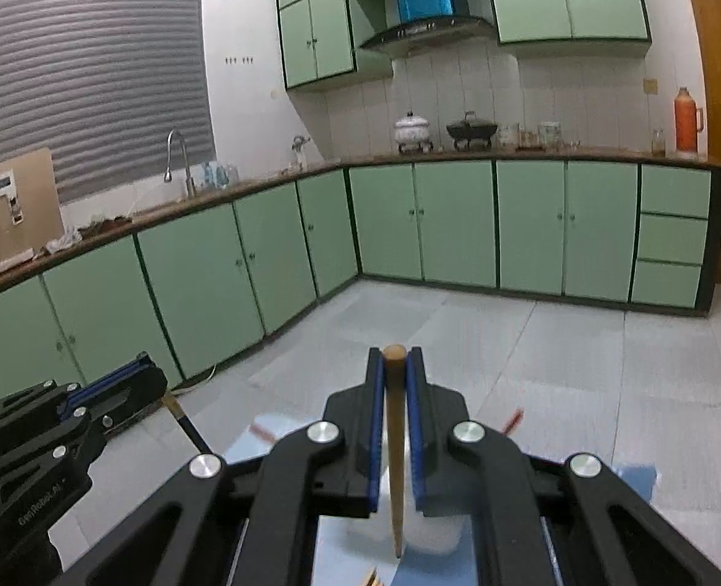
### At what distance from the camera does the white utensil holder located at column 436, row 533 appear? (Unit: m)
From the viewpoint of this photo, the white utensil holder located at column 436, row 533 is 0.33m away.

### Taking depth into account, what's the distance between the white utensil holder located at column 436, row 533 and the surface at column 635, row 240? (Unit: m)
The surface at column 635, row 240 lies at a distance from the white utensil holder located at column 436, row 533 of about 1.71m.

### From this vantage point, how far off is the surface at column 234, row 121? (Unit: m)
The distance from the camera to the surface at column 234, row 121 is 2.16m.

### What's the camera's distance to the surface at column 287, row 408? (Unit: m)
The surface at column 287, row 408 appears at a camera distance of 1.44m.

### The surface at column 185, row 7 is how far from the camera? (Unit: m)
By my estimate, the surface at column 185, row 7 is 1.63m from the camera.

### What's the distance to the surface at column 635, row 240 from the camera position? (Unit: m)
The surface at column 635, row 240 is at a depth of 1.43m.

